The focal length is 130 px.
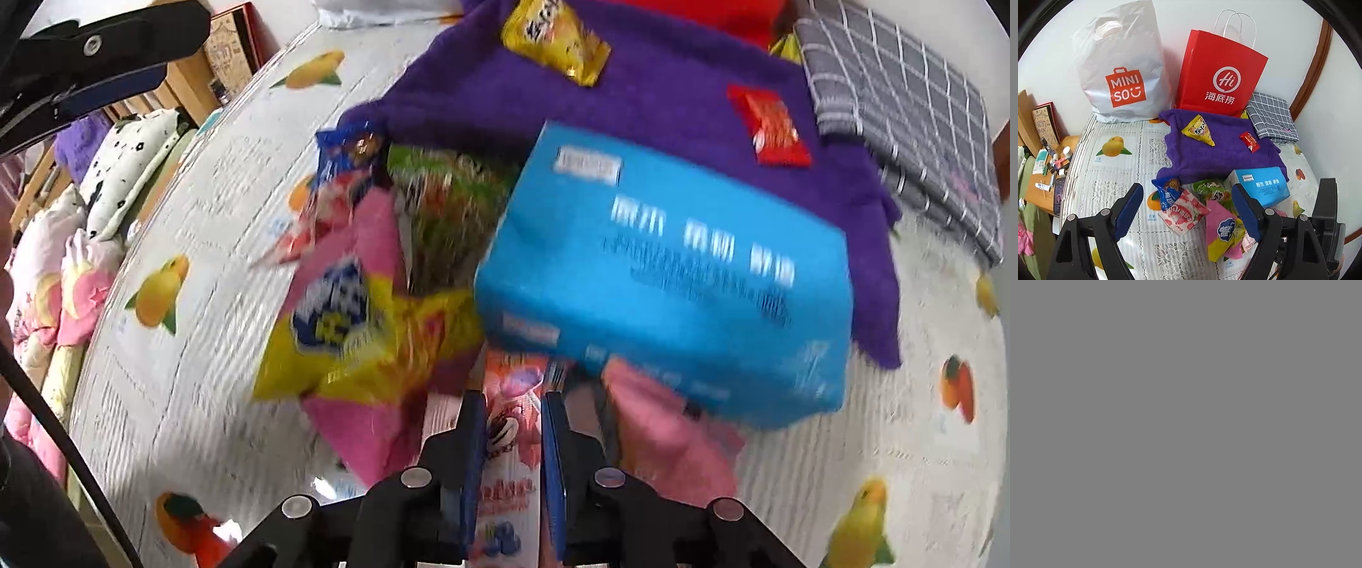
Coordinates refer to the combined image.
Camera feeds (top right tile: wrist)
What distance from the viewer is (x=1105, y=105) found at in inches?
10.92

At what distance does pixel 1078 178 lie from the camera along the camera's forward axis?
0.690 feet

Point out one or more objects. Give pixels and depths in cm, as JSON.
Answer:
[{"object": "red paper bag", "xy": [1219, 77], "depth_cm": 31.7}, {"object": "white Miniso bag", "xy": [1121, 70], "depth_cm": 22.4}, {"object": "yellow packet", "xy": [1199, 131], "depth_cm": 33.0}, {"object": "purple towel", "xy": [1223, 151], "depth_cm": 35.1}, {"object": "fruit-printed sheet", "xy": [1108, 172], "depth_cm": 24.1}, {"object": "folded checked cloth", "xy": [1271, 116], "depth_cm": 47.2}]

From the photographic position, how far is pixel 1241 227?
0.579ft

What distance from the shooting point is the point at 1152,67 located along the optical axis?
0.24m

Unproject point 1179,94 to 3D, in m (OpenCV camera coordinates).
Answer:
(-0.028, -0.179, 0.402)

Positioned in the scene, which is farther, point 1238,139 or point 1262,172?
point 1238,139

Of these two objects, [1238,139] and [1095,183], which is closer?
[1095,183]

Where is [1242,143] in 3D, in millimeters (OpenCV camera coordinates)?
(172, -20, 391)

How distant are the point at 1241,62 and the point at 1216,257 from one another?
0.43 m

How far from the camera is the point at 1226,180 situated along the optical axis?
27.5cm

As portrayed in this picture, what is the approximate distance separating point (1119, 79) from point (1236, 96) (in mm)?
334

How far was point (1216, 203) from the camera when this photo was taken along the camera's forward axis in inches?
8.09

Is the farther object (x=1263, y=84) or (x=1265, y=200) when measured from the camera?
(x=1263, y=84)

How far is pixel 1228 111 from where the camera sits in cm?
41.6

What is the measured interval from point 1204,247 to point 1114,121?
37.7 centimetres

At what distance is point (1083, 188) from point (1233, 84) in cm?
46.1

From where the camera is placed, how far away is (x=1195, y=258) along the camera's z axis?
6.85 inches
